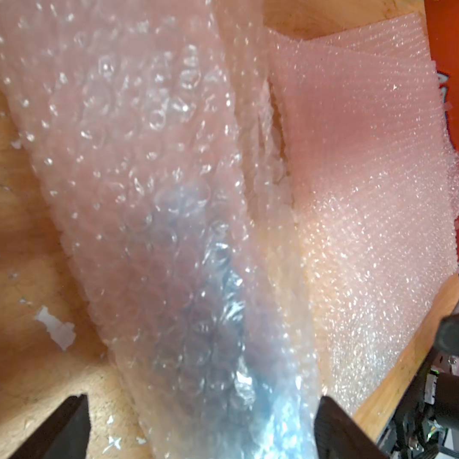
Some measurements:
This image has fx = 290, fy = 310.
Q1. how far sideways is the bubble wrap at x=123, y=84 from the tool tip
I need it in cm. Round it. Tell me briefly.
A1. 3 cm to the left, more or less.

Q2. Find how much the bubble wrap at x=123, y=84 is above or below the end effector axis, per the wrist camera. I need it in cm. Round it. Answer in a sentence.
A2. The bubble wrap at x=123, y=84 is 9 cm up.

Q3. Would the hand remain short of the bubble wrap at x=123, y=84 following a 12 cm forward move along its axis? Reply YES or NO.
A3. NO.

